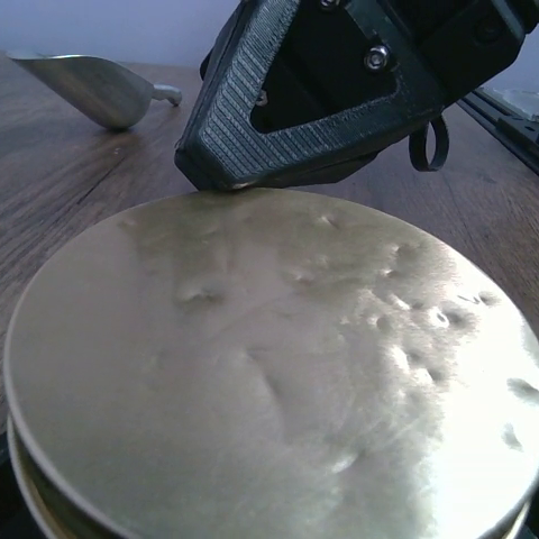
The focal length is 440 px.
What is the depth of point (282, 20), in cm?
11.0
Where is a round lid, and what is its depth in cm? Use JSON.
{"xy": [263, 362], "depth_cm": 6.4}
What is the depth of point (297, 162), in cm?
10.9
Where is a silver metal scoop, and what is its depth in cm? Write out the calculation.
Position in the image: (113, 96)
Edge pixels: (8, 52), (146, 110)
Size in pixels = √((146 - 8)² + (110 - 52)²) = 150 px
True size ≈ 9.8 cm
Depth = focal length × true size / size in pixels = 440 × 9.8 / 150 = 28.7 cm
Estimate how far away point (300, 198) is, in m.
0.103
